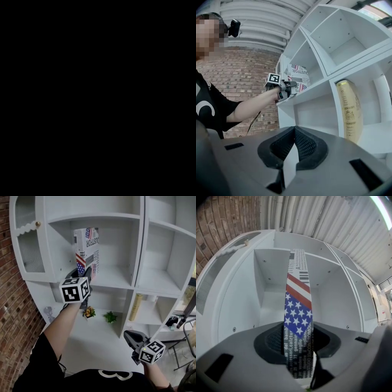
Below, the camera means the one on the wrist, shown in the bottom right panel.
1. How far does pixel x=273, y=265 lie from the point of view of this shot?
Looks like 239 mm.
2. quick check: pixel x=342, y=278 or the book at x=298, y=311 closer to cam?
The nearer one is the book at x=298, y=311.
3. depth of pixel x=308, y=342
Maybe 60 mm.
